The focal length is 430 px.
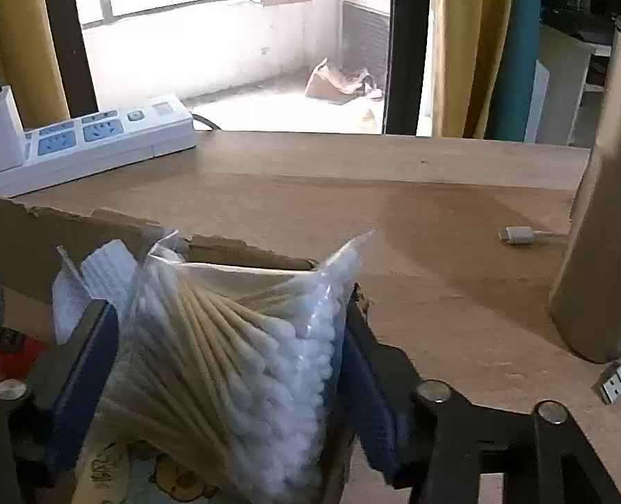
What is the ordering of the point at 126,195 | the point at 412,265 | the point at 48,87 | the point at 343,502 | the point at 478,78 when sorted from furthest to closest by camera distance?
the point at 478,78 > the point at 48,87 > the point at 126,195 > the point at 412,265 > the point at 343,502

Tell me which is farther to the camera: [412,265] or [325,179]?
[325,179]

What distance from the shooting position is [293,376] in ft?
0.334

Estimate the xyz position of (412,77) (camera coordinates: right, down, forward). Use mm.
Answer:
(301, -468, 1103)

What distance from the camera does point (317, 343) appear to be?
106 millimetres

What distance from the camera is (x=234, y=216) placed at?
11.14 inches

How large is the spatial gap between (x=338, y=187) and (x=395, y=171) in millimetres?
50

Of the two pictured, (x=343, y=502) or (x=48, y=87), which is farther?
(x=48, y=87)

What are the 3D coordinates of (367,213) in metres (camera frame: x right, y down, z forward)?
(0.038, -0.025, 0.286)

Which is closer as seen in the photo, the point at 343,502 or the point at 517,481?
the point at 517,481

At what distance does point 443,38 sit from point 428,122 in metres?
0.520

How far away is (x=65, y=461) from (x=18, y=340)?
0.124 meters

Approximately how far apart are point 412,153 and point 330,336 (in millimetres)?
270

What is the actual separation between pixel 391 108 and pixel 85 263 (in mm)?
1134

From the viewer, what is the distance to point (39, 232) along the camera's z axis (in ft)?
0.558

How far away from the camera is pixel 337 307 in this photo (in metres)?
0.111

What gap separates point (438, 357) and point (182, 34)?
2171 mm

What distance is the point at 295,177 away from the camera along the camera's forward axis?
12.50 inches

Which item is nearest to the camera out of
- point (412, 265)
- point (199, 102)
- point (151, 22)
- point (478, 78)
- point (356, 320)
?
point (356, 320)

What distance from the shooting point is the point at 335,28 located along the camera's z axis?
2.219m

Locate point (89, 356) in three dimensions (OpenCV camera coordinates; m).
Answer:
(-0.050, 0.026, 0.089)

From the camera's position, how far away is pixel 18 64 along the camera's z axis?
1.302 feet

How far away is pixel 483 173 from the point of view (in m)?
0.324
